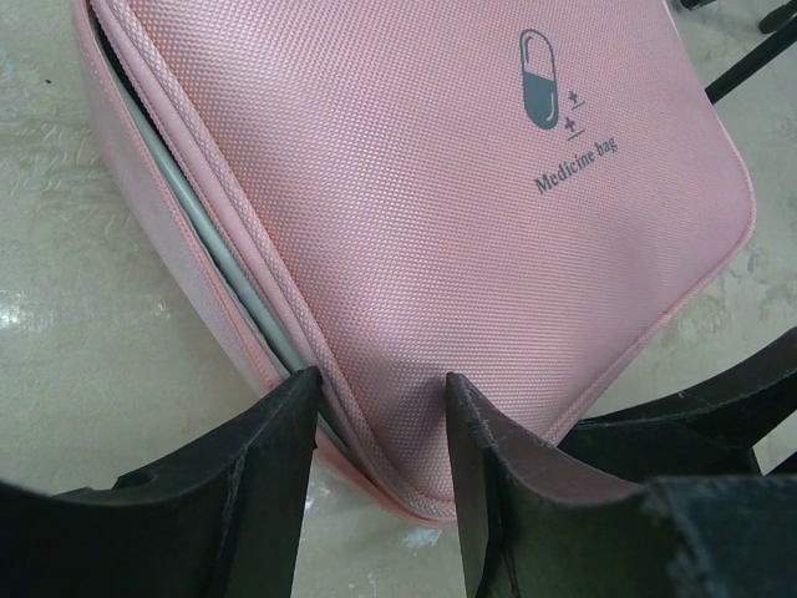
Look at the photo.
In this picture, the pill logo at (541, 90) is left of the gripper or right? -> right
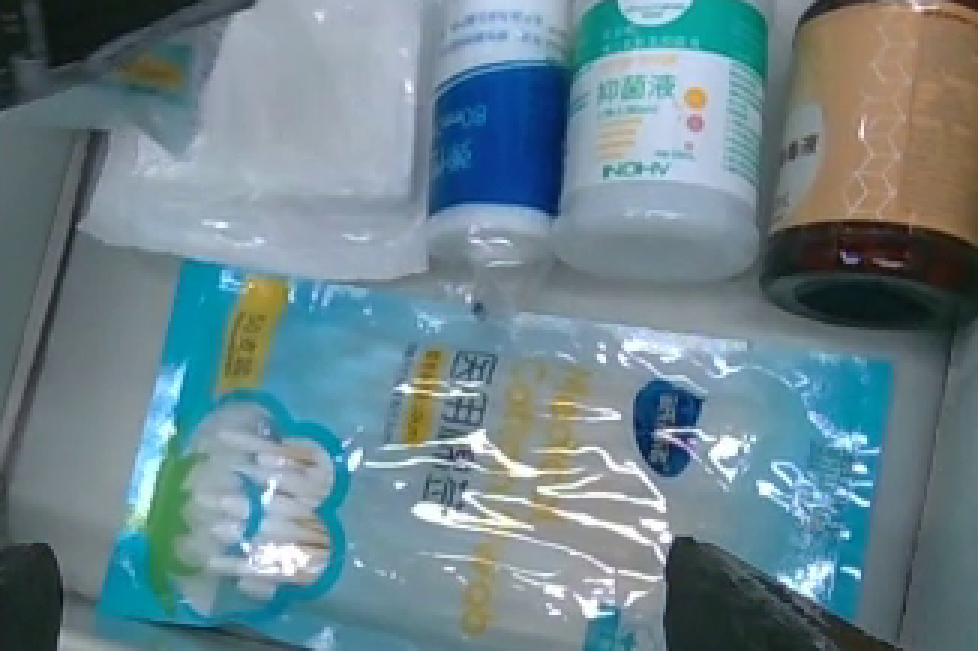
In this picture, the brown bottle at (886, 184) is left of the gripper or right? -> right
